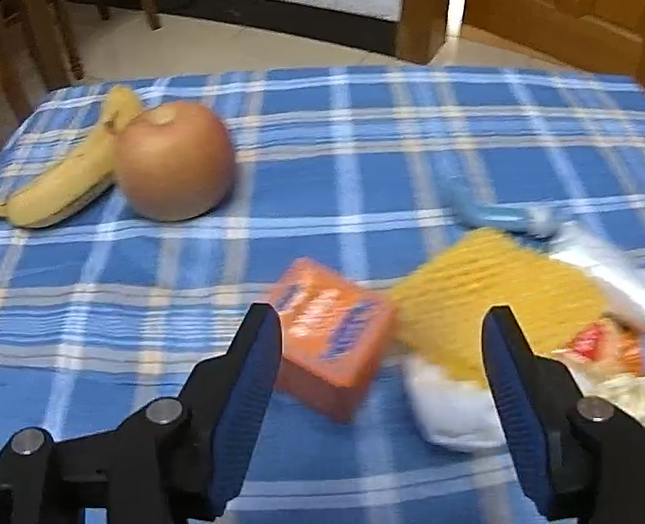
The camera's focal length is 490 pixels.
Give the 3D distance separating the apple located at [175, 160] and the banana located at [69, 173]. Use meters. around 0.084 m
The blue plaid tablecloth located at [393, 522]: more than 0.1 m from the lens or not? yes
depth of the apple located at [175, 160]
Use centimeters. around 24.8 cm
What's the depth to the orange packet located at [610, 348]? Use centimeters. around 20.3 cm
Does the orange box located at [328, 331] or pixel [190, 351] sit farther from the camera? pixel [190, 351]
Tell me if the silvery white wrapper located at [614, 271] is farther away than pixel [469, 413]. yes
